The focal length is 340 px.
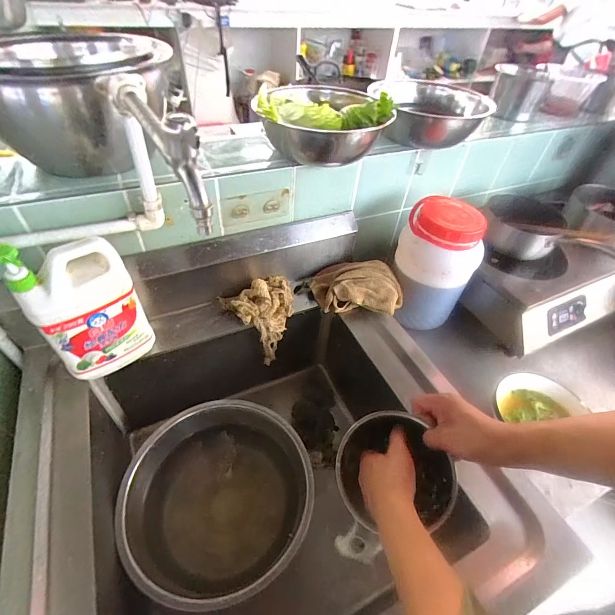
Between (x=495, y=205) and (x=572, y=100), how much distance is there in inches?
15.07

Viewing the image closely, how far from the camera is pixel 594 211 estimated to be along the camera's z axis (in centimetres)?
84.4

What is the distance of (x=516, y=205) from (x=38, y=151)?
3.262 feet

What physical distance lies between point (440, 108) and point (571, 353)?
0.670 meters

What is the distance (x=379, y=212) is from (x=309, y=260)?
0.694ft

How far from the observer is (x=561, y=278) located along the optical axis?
2.513 ft

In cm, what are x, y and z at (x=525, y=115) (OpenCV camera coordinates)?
(54.7, -48.2, 86.6)

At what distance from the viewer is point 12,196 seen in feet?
1.676

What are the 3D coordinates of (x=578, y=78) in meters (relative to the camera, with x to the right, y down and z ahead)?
(0.690, -0.583, 0.878)

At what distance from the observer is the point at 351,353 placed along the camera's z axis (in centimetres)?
80.4

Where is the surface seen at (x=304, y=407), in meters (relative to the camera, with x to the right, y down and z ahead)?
(-0.007, 0.238, 0.819)

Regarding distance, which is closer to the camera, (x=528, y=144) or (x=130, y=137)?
(x=130, y=137)

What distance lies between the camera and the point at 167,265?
0.653 meters

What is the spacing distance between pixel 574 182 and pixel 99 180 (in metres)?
1.222

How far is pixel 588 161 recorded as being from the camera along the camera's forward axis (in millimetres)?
980

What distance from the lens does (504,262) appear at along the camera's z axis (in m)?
0.800

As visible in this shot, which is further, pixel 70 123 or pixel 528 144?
pixel 528 144

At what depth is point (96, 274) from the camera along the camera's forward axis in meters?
0.508

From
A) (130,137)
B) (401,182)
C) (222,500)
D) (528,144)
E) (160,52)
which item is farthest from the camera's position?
(528,144)

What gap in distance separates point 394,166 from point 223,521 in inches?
31.47

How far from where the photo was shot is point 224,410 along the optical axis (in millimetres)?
717

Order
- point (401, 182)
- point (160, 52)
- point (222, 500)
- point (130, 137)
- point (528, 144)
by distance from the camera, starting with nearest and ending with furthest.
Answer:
point (130, 137), point (160, 52), point (222, 500), point (401, 182), point (528, 144)

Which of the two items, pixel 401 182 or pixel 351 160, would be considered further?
pixel 401 182
